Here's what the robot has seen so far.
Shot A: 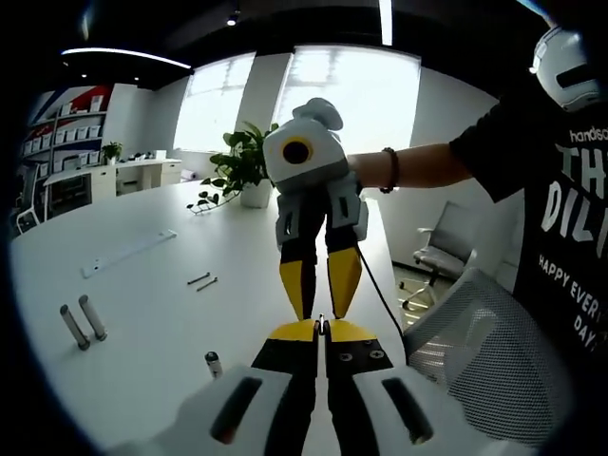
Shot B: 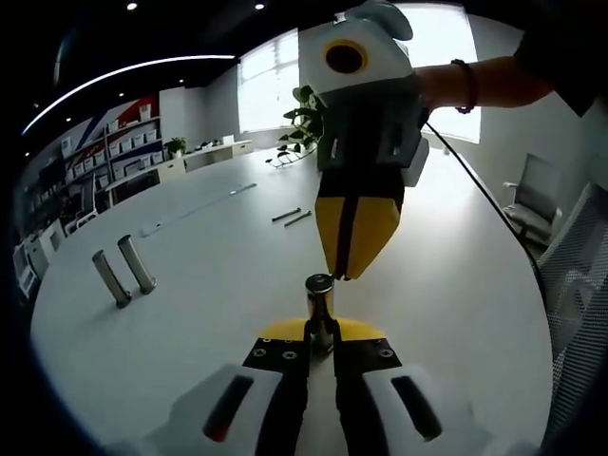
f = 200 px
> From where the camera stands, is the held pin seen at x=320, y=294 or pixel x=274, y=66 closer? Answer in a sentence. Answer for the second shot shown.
Out of the held pin seen at x=320, y=294 and pixel x=274, y=66, closest to the camera is the held pin seen at x=320, y=294.
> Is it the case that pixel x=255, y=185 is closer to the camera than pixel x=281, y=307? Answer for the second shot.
No.
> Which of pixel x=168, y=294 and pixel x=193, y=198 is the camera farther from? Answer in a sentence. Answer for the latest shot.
Between pixel x=168, y=294 and pixel x=193, y=198, the more distant from the lens is pixel x=193, y=198.
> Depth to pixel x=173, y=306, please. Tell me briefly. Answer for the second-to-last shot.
The distance from the camera to pixel x=173, y=306 is 0.24 m.
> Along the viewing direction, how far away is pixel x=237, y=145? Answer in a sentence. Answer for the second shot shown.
The distance from the camera to pixel x=237, y=145 comes out to 2.85 m.
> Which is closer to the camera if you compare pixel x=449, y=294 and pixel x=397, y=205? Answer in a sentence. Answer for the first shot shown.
When pixel x=449, y=294 and pixel x=397, y=205 are compared by distance to the camera, the closer is pixel x=449, y=294.
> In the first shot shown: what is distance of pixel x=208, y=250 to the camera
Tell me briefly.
Measured from the camera, pixel x=208, y=250 is 0.42 m away.
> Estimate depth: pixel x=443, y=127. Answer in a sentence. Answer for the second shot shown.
As far as I can tell, pixel x=443, y=127 is 1.67 m from the camera.
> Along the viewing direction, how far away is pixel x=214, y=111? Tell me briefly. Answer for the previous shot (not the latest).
Pixel x=214, y=111 is at a depth of 2.71 m.
